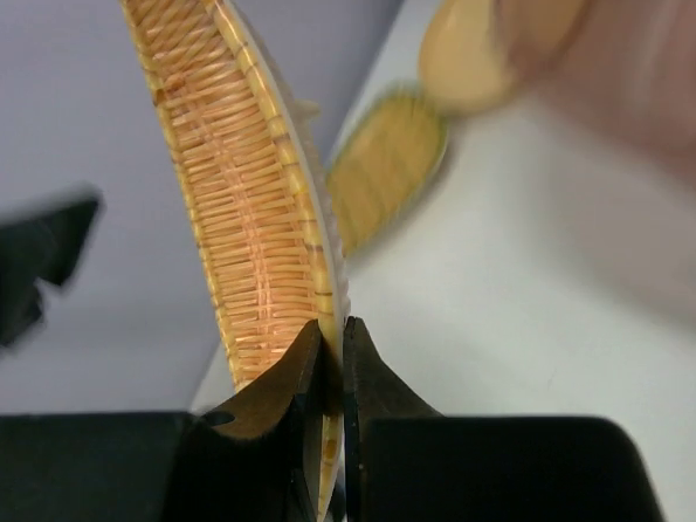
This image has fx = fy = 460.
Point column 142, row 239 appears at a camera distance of 0.633 metres.
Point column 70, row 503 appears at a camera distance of 0.030 metres.
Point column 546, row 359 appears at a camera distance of 0.341 metres.
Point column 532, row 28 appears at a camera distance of 0.431 metres.
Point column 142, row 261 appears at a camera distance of 0.642 metres.
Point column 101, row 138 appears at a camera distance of 0.573 metres.
